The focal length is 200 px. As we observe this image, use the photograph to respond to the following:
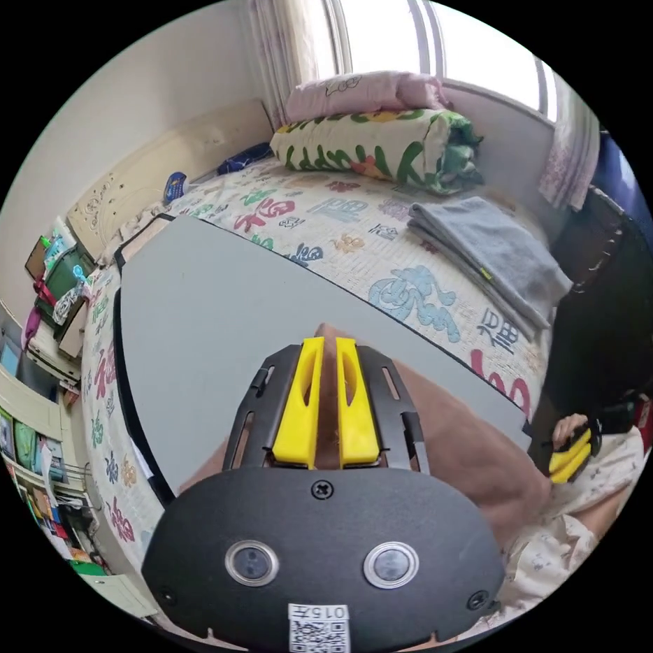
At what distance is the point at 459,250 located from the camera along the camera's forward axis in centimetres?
44.7

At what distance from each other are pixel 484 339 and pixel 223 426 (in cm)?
56.8

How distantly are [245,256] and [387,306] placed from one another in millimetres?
443

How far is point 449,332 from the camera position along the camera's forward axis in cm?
37.2

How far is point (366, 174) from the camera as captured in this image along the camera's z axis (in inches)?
33.96

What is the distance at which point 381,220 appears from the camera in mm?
603

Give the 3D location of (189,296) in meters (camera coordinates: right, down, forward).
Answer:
(-0.412, -0.096, 0.506)

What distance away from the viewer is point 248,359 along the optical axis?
1.215 feet

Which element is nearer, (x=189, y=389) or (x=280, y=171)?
(x=189, y=389)

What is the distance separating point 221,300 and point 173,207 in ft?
5.37

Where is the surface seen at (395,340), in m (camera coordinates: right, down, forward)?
(0.133, 0.027, 0.365)

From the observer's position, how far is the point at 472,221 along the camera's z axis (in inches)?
19.27

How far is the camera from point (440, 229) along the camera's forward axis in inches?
18.55

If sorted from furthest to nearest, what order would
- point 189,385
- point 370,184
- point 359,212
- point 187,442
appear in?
point 370,184
point 359,212
point 189,385
point 187,442

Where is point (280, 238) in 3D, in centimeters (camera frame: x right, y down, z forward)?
(-15.2, -28.7, 59.8)

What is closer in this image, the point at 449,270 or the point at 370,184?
the point at 449,270

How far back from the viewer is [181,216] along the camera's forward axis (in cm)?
99.7

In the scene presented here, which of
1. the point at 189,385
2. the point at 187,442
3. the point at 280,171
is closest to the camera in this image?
the point at 187,442

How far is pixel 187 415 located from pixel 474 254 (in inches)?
31.09

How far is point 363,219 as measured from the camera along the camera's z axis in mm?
615

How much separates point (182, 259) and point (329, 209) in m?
0.62

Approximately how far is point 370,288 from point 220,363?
373 mm

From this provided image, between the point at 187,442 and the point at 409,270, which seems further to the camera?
the point at 409,270
